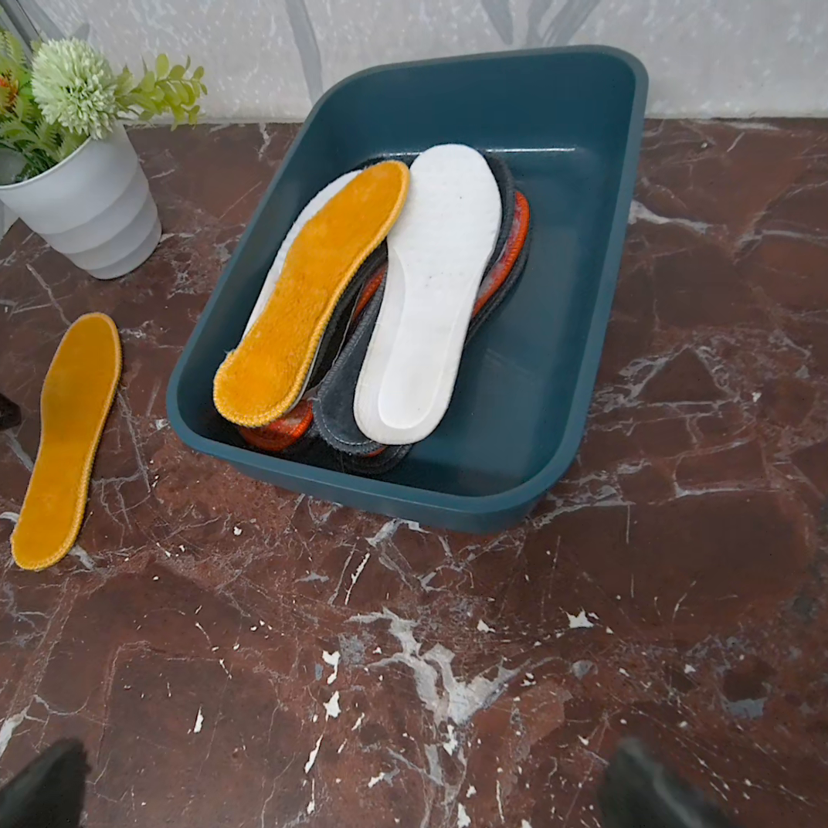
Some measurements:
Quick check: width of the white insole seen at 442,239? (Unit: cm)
6.0 cm
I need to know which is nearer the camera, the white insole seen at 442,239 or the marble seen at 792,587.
the marble
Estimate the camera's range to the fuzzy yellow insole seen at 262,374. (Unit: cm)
33.2 cm
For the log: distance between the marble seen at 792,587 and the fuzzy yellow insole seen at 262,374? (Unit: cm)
30.6 cm
